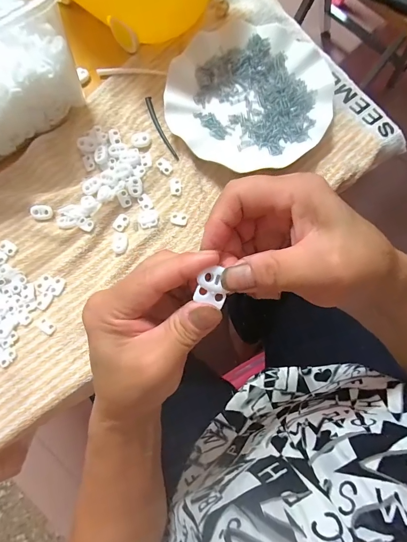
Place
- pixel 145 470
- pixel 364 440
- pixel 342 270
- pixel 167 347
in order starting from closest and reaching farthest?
pixel 342 270 < pixel 167 347 < pixel 364 440 < pixel 145 470

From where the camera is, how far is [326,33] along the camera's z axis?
0.99 metres

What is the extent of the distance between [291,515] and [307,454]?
42 mm

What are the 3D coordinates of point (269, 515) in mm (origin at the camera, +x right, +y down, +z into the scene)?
(42, 153, 201)

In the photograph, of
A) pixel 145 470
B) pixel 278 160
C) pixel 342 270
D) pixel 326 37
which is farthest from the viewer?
pixel 326 37

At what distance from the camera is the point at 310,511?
196 millimetres

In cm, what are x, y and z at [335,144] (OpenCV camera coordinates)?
(15.3, -14.6, 37.3)

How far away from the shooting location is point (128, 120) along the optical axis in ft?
1.24

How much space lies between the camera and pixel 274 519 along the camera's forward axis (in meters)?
0.20

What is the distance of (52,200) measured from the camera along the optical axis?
353 mm

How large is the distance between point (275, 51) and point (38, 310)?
39.6 cm

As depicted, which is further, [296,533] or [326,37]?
[326,37]

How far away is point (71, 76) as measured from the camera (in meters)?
0.33

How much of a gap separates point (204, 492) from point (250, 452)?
52mm

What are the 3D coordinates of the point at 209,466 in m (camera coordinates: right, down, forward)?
(0.006, 0.190, 0.312)

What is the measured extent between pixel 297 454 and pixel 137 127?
1.190 feet

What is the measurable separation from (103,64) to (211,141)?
0.576 ft

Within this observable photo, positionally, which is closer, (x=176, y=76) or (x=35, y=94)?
(x=35, y=94)

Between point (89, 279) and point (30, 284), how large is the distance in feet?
0.20

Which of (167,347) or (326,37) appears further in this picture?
(326,37)

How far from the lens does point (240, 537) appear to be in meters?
0.20

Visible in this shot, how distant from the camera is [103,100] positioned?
38.3cm

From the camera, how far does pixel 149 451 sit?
0.767 feet
